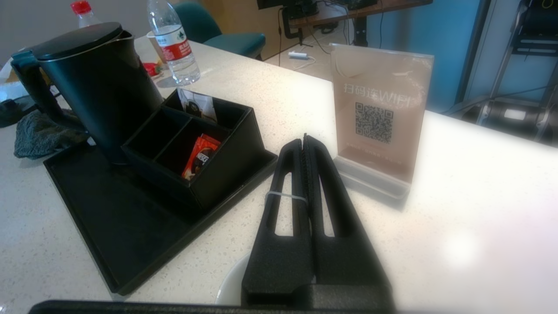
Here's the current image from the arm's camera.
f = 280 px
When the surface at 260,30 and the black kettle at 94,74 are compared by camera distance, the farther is the surface at 260,30.
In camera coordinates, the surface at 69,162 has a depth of 51.5 centimetres.
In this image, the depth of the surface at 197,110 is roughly 41.1 centimetres.
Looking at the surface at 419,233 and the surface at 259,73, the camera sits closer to the surface at 419,233.
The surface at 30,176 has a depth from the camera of 50.8 centimetres.
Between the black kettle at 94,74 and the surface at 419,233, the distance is 45.5 centimetres.
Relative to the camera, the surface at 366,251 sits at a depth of 7.6 centimetres.
